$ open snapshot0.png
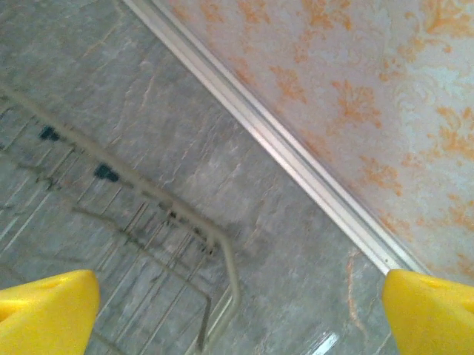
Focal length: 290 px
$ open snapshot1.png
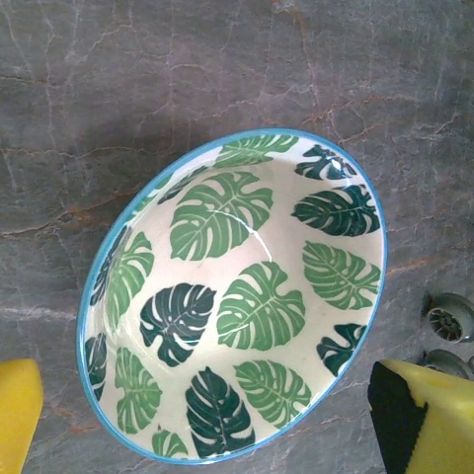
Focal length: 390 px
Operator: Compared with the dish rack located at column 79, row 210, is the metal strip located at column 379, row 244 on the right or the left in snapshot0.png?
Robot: Right.
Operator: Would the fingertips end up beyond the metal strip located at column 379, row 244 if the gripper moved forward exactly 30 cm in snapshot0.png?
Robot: Yes.
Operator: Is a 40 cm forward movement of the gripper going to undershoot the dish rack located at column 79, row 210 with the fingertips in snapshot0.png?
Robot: No.
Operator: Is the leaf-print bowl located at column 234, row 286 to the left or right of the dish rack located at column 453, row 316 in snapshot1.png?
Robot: Left.
